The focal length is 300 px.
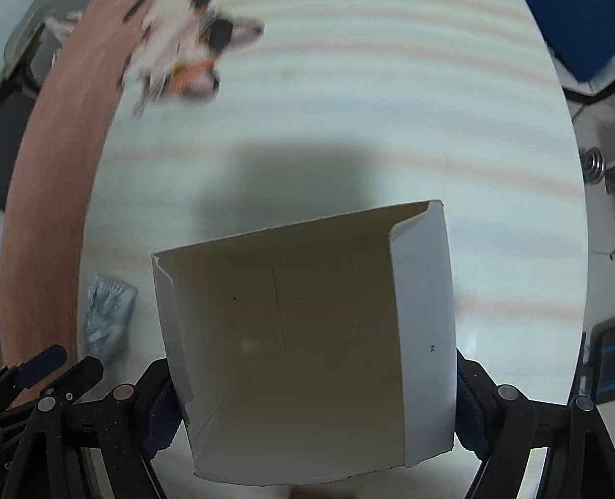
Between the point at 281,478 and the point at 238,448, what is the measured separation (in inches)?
0.80

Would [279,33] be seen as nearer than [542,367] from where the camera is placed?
No

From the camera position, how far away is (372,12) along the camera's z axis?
8.08 inches

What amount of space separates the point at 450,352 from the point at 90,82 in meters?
0.457

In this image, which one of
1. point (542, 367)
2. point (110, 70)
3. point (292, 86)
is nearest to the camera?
point (542, 367)

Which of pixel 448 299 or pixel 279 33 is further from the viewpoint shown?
pixel 279 33

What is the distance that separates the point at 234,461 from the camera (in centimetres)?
8.0

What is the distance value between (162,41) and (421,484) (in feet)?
1.580

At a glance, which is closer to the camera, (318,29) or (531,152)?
(531,152)

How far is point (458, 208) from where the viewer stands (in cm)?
17.8

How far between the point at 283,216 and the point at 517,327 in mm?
176

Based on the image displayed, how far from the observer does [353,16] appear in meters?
0.208

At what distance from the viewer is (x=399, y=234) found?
6.9cm

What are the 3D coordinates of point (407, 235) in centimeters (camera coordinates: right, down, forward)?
(2.3, -0.3, 6.9)

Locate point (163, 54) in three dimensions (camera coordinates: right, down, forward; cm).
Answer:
(-15.4, -20.9, 25.0)

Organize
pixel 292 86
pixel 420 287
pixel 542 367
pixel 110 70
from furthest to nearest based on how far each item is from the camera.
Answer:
pixel 110 70 > pixel 292 86 > pixel 542 367 > pixel 420 287

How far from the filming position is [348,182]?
7.67 inches

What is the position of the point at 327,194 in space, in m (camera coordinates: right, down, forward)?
(0.013, -0.036, 0.197)

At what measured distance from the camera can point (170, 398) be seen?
3.14 inches

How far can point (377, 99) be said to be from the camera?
19.7 cm

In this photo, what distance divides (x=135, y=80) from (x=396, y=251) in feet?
1.095

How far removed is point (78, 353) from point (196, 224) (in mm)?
200

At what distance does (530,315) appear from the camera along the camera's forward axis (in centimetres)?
16.0
